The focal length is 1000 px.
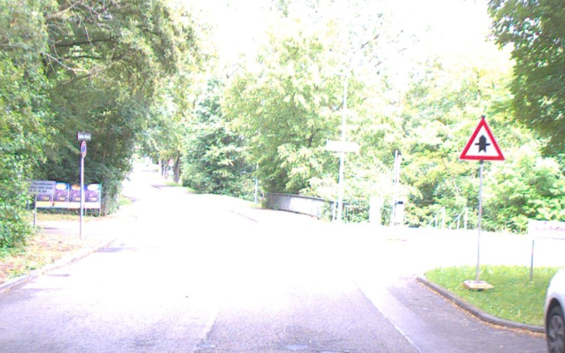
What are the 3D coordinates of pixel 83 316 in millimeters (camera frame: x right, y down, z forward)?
(-2466, 1659, 12471)

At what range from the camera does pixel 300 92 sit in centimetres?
5622

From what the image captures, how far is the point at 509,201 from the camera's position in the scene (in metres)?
46.3

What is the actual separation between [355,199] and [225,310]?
30.0 metres

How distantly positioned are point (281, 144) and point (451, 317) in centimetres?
4646

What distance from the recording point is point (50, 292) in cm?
1540

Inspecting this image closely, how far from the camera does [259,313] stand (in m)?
13.3

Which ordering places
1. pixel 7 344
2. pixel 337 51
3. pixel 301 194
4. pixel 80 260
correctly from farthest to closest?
pixel 337 51
pixel 301 194
pixel 80 260
pixel 7 344

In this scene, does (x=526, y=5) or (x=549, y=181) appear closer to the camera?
(x=526, y=5)

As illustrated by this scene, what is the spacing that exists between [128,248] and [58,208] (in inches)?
694

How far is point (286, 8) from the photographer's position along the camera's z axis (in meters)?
67.6

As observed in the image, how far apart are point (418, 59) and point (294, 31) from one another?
16980mm

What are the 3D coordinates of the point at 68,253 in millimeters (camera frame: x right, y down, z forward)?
(-4903, 1693, 23055)

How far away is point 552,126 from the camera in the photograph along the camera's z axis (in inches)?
866

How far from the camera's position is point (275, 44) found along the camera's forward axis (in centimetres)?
6205

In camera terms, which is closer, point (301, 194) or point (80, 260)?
point (80, 260)

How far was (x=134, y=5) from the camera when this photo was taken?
26565 millimetres

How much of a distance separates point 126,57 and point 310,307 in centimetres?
1773

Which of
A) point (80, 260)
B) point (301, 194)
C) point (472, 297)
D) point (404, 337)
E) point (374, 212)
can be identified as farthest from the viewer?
point (301, 194)

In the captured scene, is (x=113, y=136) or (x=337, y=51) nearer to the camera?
(x=113, y=136)

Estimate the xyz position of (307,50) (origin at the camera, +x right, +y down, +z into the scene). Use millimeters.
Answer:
(1407, -6778, 56658)

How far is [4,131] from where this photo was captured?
65.8 ft

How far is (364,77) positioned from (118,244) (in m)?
32.8
